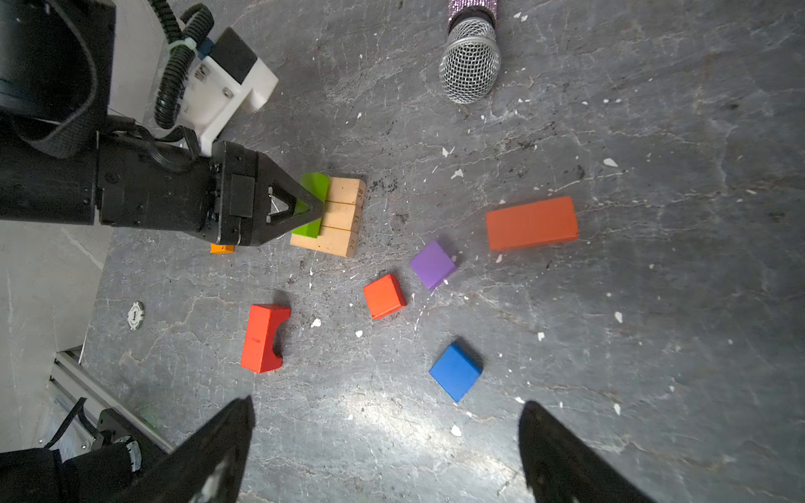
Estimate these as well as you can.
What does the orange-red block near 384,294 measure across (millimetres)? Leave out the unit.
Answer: 34
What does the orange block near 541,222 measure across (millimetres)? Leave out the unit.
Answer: 30
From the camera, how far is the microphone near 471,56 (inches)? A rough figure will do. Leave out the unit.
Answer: 9
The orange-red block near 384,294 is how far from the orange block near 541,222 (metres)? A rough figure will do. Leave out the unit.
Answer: 0.14
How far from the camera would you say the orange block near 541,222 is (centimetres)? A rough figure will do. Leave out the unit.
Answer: 21
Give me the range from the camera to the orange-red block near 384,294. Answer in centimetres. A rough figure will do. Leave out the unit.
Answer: 25
